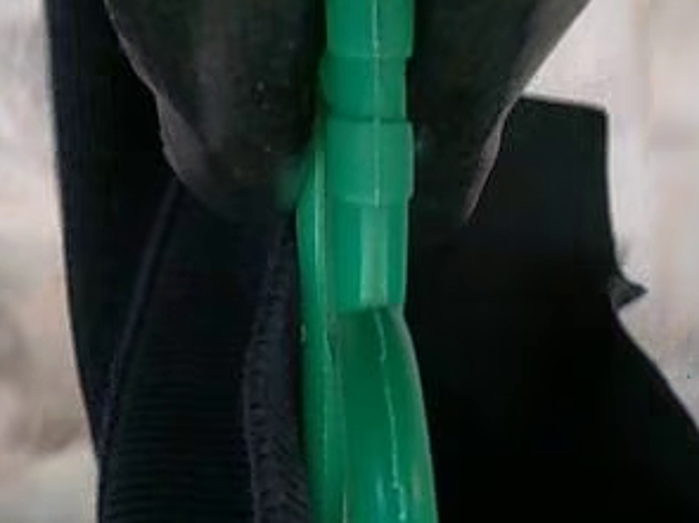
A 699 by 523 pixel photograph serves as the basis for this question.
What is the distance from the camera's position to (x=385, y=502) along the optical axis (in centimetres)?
6.4

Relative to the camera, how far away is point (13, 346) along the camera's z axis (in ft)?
3.835

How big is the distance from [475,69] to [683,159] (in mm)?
996

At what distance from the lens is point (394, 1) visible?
0.061m

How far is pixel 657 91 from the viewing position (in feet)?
3.093

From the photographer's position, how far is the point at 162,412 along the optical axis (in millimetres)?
95

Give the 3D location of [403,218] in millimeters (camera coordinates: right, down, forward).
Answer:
(4, -3, 66)

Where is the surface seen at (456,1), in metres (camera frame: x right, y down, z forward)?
(0.007, -0.017, 0.062)

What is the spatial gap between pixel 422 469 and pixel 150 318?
0.045 meters

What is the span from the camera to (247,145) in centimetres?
7.4

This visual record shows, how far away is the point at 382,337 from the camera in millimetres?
66

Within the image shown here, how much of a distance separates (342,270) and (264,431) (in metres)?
0.023

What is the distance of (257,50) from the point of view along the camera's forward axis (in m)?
0.064

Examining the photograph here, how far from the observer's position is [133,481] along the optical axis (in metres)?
0.093

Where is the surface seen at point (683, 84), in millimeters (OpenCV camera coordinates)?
(320, -171, 940)

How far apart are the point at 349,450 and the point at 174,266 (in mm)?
43
